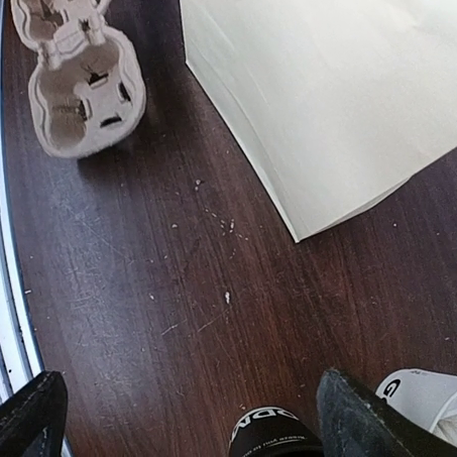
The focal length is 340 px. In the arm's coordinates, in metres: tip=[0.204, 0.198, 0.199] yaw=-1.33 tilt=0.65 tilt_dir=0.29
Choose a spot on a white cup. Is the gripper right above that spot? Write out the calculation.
White cup: pixel (420, 393)
Spot straight below the gripper: (201, 330)
Error right in the picture ≈ 0.168 m
Error up in the picture ≈ -0.060 m
Picture right, in the arm's axes = (cos(yaw), sin(yaw)) = (cos(-1.33), sin(-1.33)) = (0.238, -0.971)
Picture up, in the arm's axes = (-sin(yaw), cos(yaw)) = (0.971, 0.238)
Move = error right · picture right + error up · picture up = 0.168 · (0.238, -0.971) + (-0.060) · (0.971, 0.238) = (-0.018, -0.177) m
New position = tip + move = (0.204, 0.198) + (-0.018, -0.177) = (0.186, 0.021) m
Distance to move = √((-0.018)² + (-0.177)²) = 0.178 m
Lined up (within 0.02 m)? 0.178 ≥ 0.02, so no
